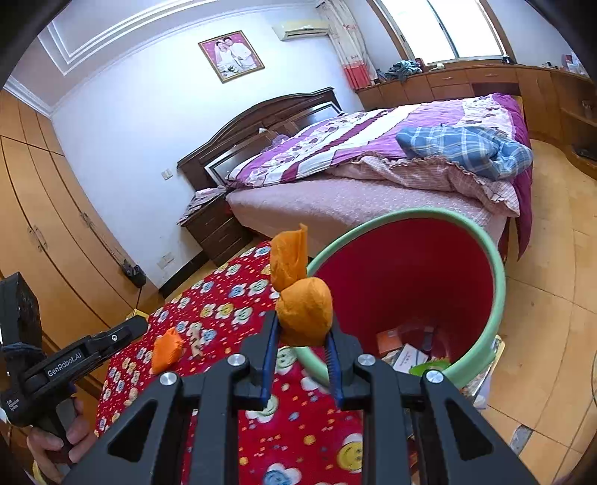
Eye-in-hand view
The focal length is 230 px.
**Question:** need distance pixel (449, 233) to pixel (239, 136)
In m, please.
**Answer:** About 2.277 metres apart.

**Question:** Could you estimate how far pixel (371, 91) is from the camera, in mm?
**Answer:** Close to 2428 millimetres.

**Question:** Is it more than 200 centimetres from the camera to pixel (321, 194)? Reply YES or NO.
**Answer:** NO

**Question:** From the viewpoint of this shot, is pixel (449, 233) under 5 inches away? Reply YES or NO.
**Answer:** NO

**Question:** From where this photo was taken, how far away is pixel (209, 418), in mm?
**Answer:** 48 millimetres from the camera.

